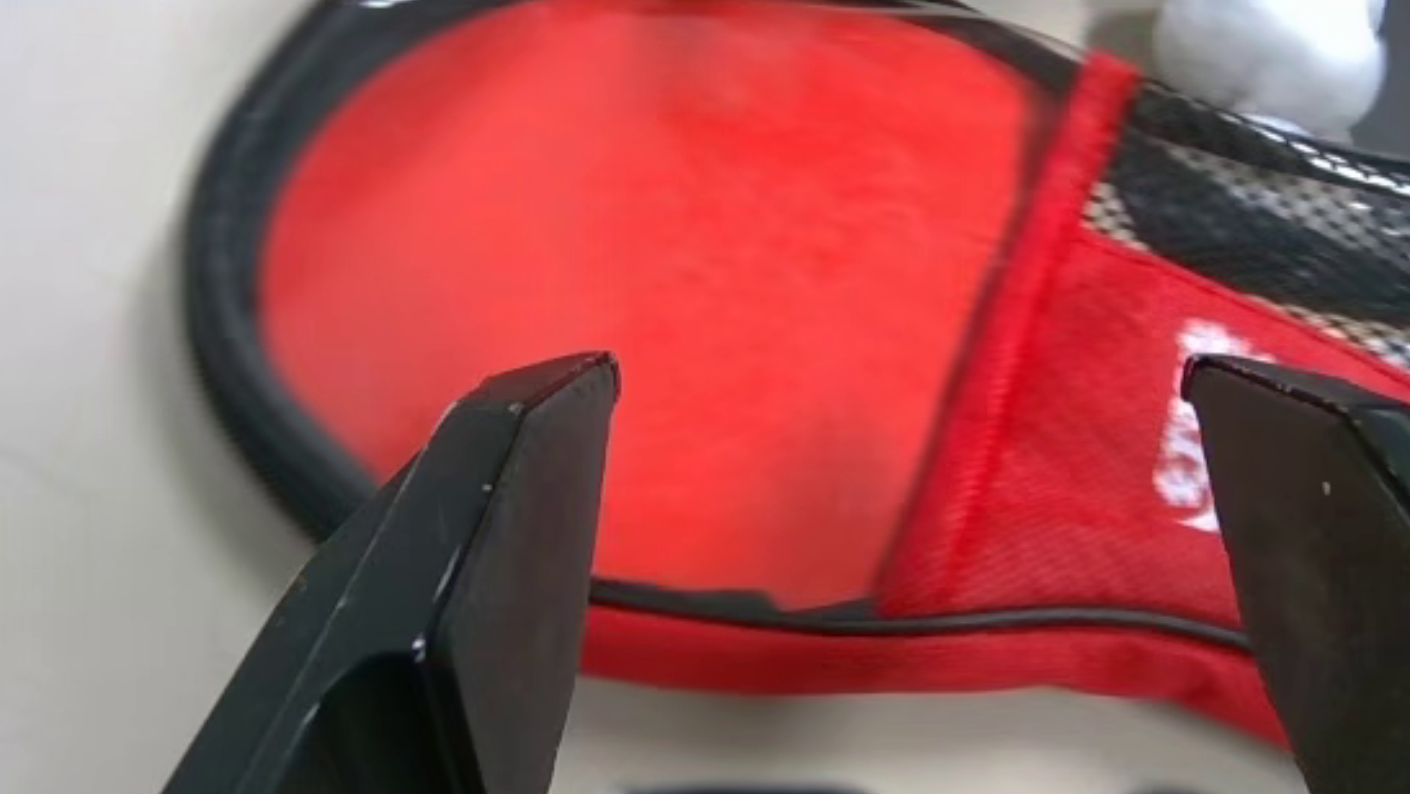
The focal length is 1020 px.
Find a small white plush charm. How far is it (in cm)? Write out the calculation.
Position in the image: (1272, 14)
Opposite edges: (1161, 11), (1382, 11)
Size in the image = 1382 - 1161 = 221 px
Actual size ≈ 5.2 cm
Depth = focal length × actual size / size in the image = 1020 × 5.2 / 221 = 24.0 cm
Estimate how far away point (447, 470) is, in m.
0.07
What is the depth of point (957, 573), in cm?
16.8
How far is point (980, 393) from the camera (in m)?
0.19
